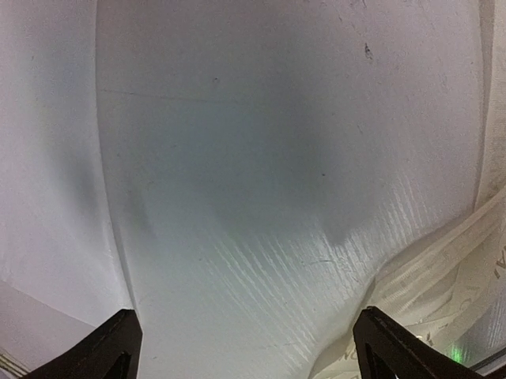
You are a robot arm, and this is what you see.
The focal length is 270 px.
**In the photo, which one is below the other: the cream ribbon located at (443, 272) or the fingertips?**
the fingertips

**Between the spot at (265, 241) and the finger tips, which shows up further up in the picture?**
the spot at (265, 241)

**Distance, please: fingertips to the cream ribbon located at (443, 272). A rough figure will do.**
10 centimetres

